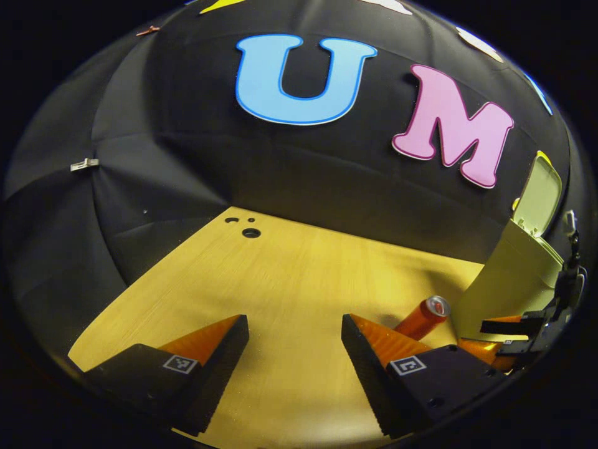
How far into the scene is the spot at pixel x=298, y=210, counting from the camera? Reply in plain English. 0.605 meters.
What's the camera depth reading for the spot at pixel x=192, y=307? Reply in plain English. About 0.289 meters.
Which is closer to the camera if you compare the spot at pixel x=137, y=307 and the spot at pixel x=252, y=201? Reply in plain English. Should be the spot at pixel x=137, y=307.
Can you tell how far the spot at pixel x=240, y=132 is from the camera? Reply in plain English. It's 0.461 meters away.
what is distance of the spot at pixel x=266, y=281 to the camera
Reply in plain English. Somewhere near 0.397 meters.
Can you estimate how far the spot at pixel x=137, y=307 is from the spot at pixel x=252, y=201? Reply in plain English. 0.474 meters
